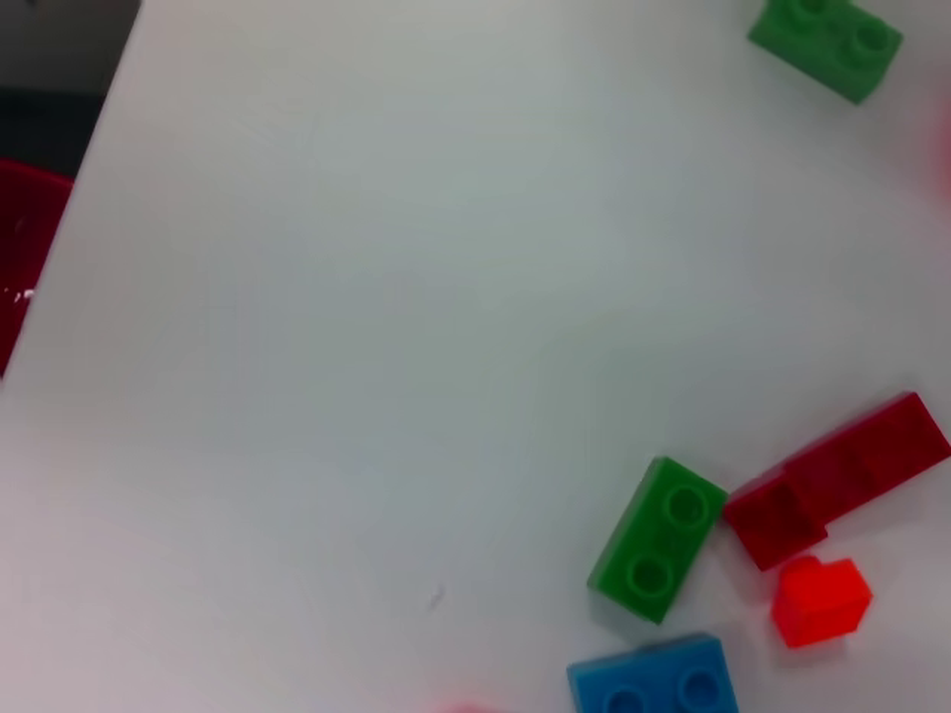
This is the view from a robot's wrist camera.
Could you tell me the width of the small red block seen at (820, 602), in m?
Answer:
0.020m
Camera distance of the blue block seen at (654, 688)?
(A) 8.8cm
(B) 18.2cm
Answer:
(B) 18.2cm
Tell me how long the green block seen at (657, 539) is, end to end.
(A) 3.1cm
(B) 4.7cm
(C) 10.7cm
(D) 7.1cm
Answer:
(A) 3.1cm
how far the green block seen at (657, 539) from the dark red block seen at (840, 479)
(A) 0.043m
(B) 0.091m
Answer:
(A) 0.043m
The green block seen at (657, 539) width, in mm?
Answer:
17mm
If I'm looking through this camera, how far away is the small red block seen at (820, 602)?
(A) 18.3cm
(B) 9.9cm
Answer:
(A) 18.3cm
